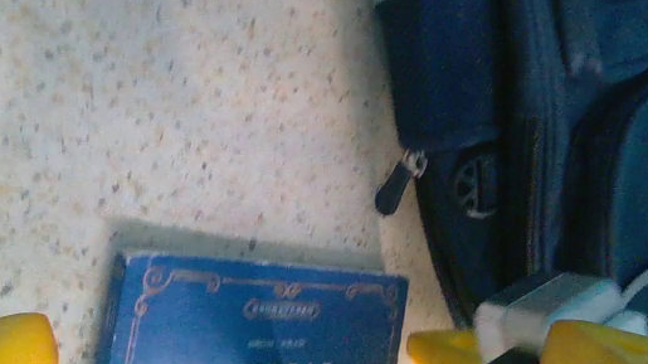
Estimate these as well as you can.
to avoid bumping into the zipper located at [412, 165], should the gripper go left or right?
Left.
Say left or right: where is the gripper relative to the book located at [210, 341] in the picture?
Right.
Vertically in the image, from the zipper located at [412, 165] to the book located at [210, 341]: up or down?
Down.
